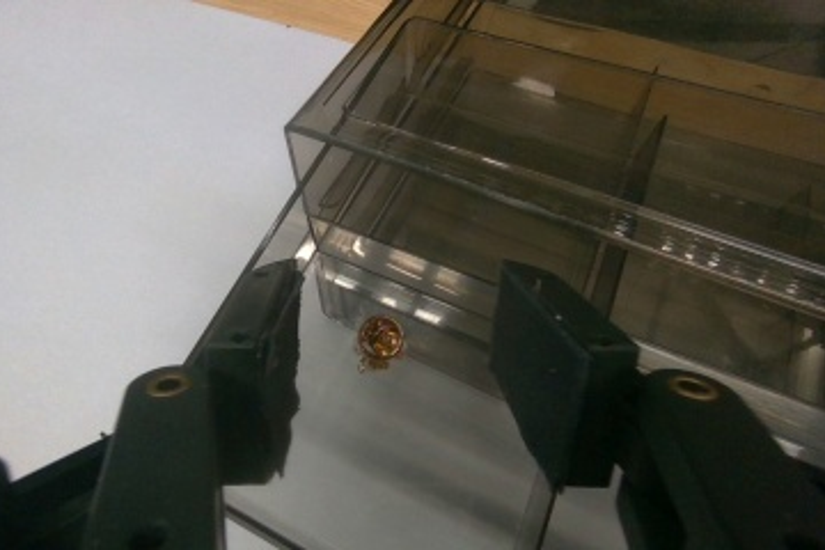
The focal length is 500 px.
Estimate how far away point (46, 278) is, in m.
0.228
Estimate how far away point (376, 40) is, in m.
0.139
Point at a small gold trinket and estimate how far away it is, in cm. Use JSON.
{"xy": [379, 333], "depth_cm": 11.9}
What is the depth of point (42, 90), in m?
0.297
